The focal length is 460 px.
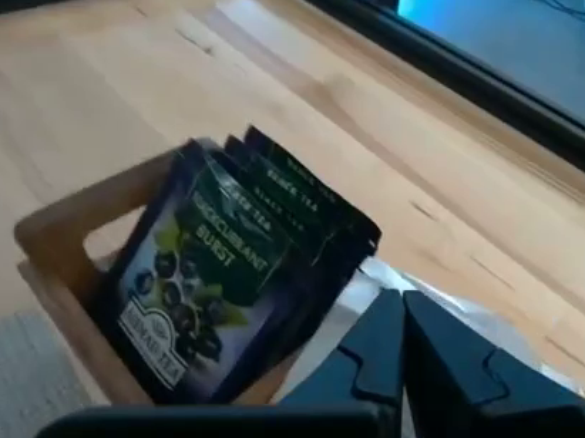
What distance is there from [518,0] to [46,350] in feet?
10.229

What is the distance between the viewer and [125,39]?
34.9cm

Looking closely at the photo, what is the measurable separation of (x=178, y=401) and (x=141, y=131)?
0.183 m

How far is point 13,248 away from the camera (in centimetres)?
22.4

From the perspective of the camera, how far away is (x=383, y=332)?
3.10 inches

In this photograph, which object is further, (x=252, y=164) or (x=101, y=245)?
(x=101, y=245)

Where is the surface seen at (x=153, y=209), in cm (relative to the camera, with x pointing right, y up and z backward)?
(-4.4, 0.3, -15.7)

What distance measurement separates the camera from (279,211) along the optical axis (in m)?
0.139

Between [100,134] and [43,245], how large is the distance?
5.68 inches

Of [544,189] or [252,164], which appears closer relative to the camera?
[252,164]

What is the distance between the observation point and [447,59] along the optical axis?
1.058 feet

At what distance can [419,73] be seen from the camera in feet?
1.100

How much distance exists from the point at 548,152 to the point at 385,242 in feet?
0.463

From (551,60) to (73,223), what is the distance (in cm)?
257.1

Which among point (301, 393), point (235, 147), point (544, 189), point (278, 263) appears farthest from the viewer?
point (544, 189)

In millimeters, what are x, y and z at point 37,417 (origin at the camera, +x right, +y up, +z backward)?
(-87, -69, -173)

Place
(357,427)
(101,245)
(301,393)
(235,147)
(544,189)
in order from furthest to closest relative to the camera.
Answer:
(544,189)
(101,245)
(235,147)
(301,393)
(357,427)

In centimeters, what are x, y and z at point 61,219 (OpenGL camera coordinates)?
(-6.8, 0.0, -15.1)

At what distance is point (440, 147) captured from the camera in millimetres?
279

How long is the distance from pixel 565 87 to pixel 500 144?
2.152 metres

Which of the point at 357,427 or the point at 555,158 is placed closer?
the point at 357,427

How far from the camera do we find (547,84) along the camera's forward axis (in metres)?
2.020

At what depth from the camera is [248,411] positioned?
1.42 inches
